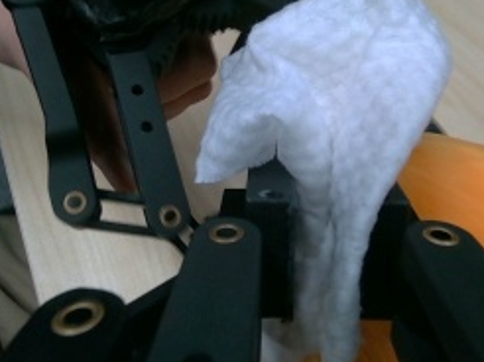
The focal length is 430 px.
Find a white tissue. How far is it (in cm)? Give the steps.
Pixel: (337, 75)
Opposite edges: (207, 130), (388, 189)
Span in the image = sqrt((388 - 207)^2 + (189 - 130)^2) = 190 px
Actual span: about 3.8 cm
Distance = focal length * actual span / span in the image = 430 * 3.8 / 190 = 8.6 cm
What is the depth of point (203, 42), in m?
0.16
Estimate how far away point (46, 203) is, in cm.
22.2
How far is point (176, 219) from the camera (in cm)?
10.5
